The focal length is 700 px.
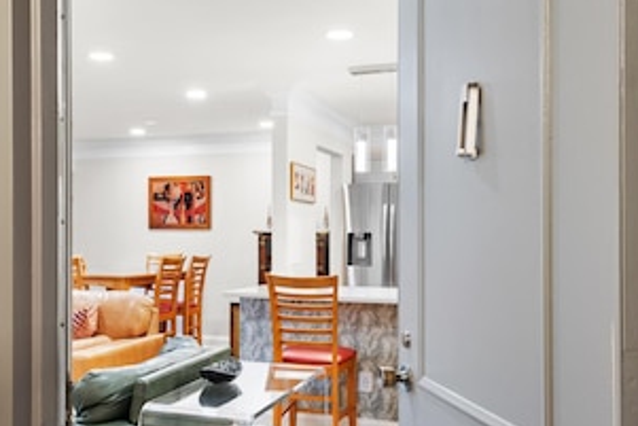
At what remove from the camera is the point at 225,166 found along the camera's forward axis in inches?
328

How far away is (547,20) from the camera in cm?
118

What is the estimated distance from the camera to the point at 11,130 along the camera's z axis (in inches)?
38.8

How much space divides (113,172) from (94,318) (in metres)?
4.16

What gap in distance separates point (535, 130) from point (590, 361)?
386 millimetres

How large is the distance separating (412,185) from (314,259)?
17.3ft

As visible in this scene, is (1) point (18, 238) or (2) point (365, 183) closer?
(1) point (18, 238)

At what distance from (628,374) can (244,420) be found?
56.3 inches

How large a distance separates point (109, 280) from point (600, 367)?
18.1ft

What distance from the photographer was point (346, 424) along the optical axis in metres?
4.54

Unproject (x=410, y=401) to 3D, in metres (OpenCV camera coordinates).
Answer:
(0.22, 0.46, 1.71)

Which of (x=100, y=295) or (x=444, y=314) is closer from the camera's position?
(x=444, y=314)

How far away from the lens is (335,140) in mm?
7342

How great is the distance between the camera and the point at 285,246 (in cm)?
604

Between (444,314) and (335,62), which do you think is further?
(335,62)

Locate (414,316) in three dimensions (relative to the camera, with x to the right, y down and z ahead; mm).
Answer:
(221, 251, 1695)

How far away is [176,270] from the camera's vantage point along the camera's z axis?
6.29 m

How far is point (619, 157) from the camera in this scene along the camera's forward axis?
39.3 inches

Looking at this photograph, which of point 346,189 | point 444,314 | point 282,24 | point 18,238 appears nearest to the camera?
point 18,238

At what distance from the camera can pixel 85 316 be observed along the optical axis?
475cm

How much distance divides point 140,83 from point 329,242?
8.46ft

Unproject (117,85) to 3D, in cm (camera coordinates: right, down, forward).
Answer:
(-165, -103, 563)

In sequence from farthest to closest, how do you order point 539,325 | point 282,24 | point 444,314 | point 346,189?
point 346,189 > point 282,24 > point 444,314 > point 539,325
